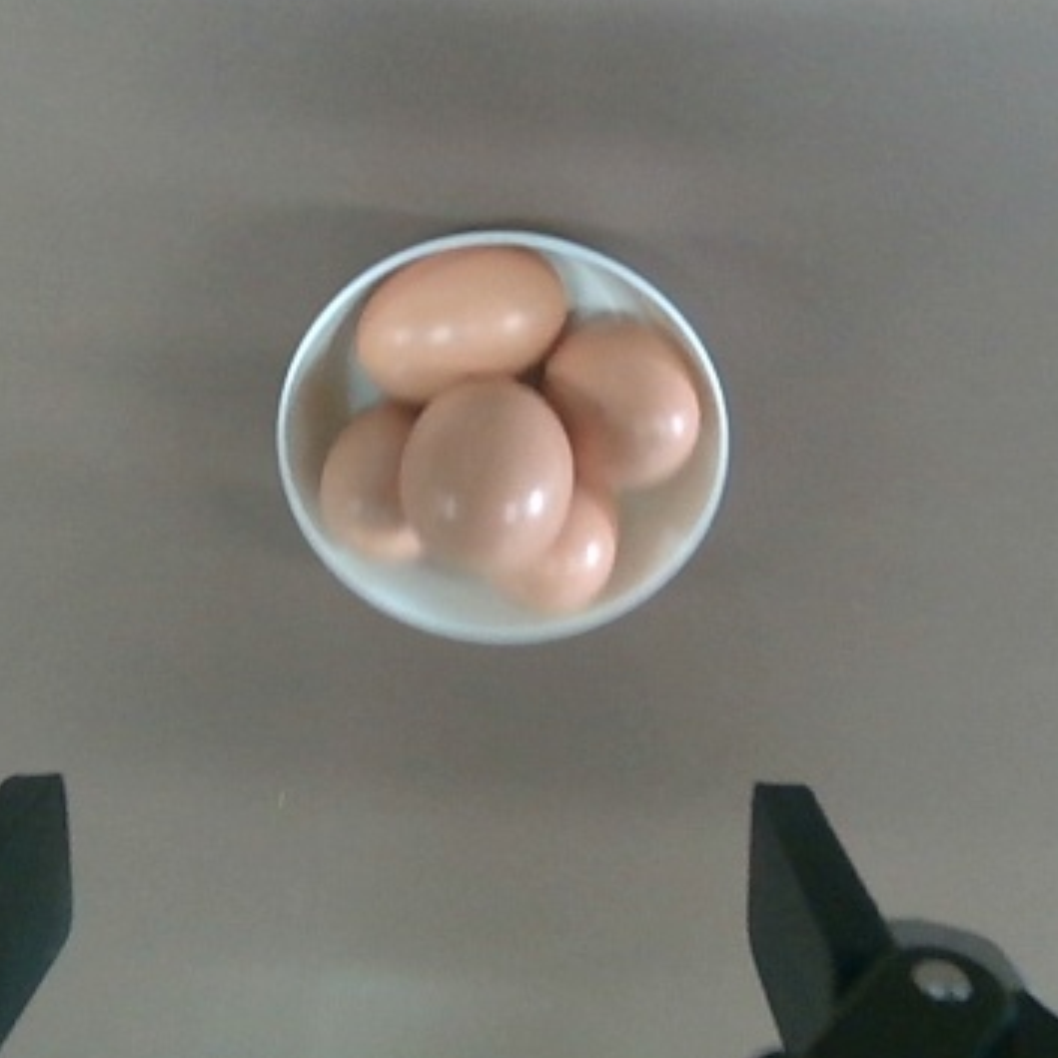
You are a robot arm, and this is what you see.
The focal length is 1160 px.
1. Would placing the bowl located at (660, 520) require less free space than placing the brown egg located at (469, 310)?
No.
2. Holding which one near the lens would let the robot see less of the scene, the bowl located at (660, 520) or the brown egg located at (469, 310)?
The bowl.
